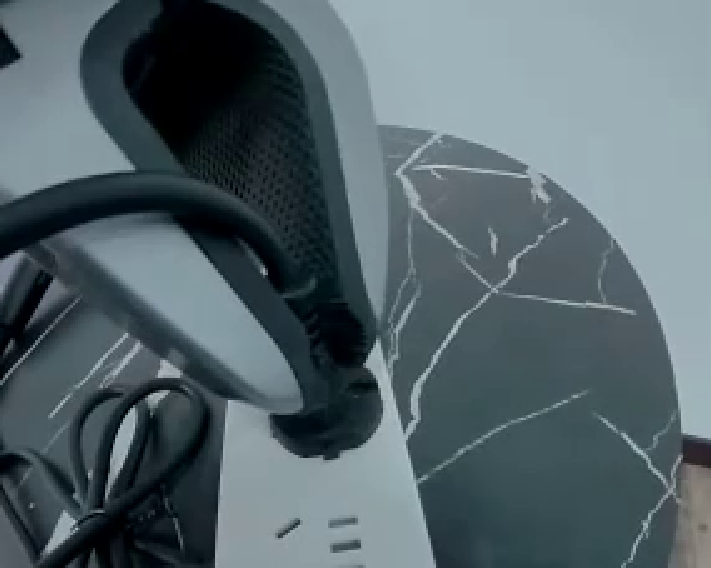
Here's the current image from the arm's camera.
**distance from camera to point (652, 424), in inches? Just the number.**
4.2

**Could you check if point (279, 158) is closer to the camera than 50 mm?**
no

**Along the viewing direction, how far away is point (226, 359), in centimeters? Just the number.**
6.2

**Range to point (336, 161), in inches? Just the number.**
3.2

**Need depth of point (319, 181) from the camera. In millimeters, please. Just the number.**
82

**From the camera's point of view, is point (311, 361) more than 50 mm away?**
yes

